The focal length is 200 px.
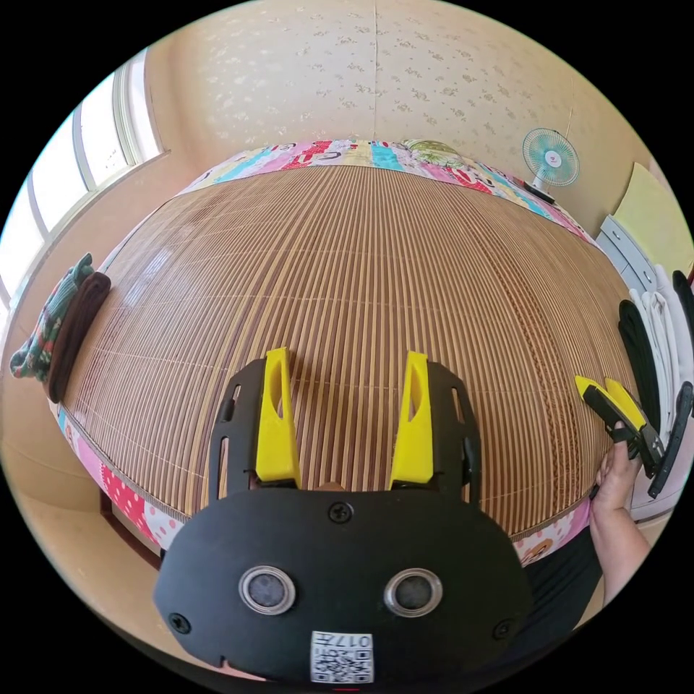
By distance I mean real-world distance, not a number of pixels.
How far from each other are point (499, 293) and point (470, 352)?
117 millimetres

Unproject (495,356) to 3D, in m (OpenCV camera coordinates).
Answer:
(0.139, 0.002, 0.167)

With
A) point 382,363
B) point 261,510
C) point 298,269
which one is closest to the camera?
point 261,510

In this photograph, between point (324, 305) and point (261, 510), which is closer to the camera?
point (261, 510)

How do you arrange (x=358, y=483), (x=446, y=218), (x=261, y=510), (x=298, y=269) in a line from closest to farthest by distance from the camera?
(x=261, y=510) < (x=358, y=483) < (x=298, y=269) < (x=446, y=218)

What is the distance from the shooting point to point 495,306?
0.20 meters

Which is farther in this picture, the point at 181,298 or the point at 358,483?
the point at 181,298

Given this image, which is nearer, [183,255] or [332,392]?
[332,392]

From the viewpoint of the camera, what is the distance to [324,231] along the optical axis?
254 millimetres

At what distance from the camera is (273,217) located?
0.28 m

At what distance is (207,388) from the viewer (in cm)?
14.4

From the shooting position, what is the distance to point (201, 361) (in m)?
0.16

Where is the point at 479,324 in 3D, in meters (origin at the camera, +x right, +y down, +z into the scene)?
(0.133, -0.031, 0.185)

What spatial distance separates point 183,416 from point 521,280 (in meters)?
0.44

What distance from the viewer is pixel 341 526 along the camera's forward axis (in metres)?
0.04

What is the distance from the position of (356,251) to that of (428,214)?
19.3 cm

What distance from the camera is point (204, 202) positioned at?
1.224 feet

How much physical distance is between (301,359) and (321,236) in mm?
187

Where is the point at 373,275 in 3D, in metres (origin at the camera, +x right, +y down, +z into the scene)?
(0.024, -0.086, 0.210)

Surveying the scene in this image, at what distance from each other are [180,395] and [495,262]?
0.42m

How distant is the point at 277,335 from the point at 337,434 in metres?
0.10

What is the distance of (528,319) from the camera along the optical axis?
192 mm

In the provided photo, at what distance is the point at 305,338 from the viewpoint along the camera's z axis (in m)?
0.17
